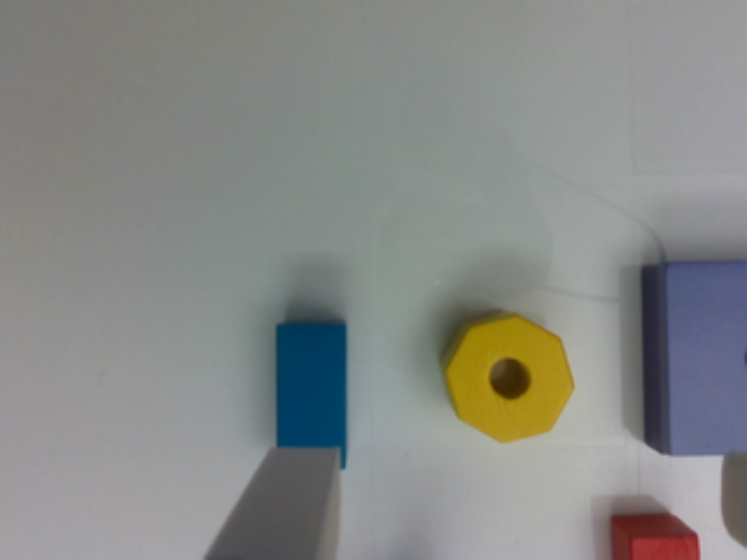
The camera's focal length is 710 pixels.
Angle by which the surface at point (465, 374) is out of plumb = 89 degrees
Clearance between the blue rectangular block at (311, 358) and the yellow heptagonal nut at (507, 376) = 42 millimetres
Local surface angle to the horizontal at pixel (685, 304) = 0 degrees
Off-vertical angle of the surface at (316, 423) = 88 degrees
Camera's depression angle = 89 degrees
